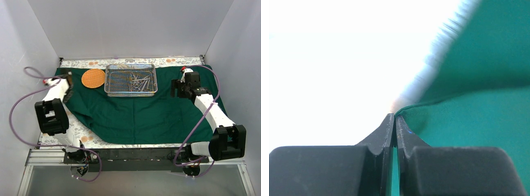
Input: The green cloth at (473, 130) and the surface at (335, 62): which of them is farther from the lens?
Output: the surface at (335, 62)
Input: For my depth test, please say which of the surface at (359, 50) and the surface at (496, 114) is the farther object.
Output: the surface at (359, 50)
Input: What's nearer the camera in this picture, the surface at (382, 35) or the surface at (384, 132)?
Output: the surface at (384, 132)
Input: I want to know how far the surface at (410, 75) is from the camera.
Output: 22.0 cm
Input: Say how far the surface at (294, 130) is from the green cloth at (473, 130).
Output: 28.6 cm
